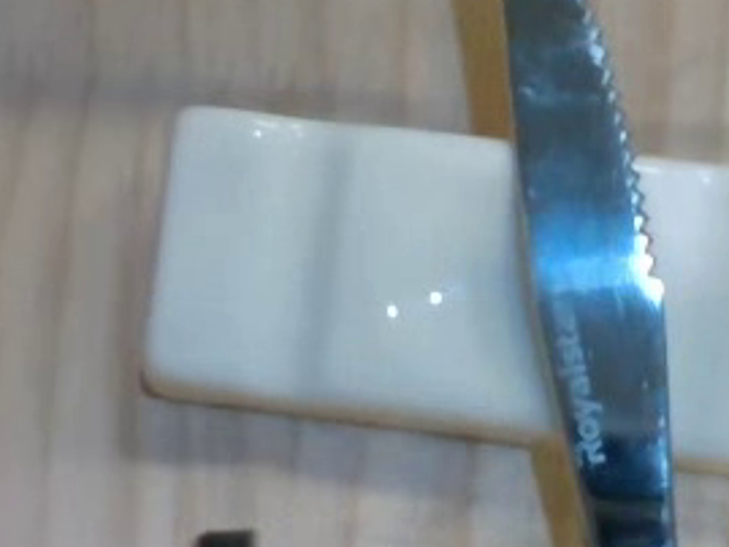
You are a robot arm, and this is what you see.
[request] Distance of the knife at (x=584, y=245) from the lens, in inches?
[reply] 9.5 inches
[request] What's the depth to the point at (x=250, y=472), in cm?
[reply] 26.0 centimetres
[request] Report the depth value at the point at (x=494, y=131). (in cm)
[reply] 26.7 centimetres
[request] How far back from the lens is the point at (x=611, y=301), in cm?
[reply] 23.9 centimetres
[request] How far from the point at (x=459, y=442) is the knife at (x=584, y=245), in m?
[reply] 0.039 metres
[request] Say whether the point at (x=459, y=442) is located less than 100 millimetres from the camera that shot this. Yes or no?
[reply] No
